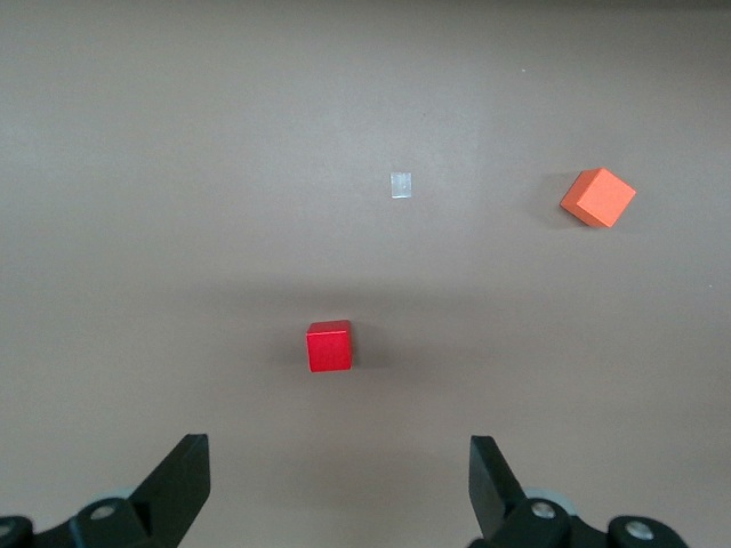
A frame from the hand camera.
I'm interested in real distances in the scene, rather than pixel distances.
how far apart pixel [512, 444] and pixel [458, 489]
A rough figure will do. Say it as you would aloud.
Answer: Ninety-six millimetres
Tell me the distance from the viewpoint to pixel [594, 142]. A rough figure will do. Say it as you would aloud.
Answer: Five hundred thirty millimetres
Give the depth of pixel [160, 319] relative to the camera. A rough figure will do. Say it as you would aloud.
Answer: Five hundred seventy millimetres
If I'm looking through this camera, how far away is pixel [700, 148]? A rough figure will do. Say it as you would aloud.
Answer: Five hundred twenty-nine millimetres
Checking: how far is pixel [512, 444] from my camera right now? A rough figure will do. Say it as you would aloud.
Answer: Five hundred ninety-one millimetres
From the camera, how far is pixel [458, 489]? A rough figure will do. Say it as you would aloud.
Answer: Six hundred two millimetres
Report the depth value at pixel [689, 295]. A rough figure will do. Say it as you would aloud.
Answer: Five hundred fifty-seven millimetres
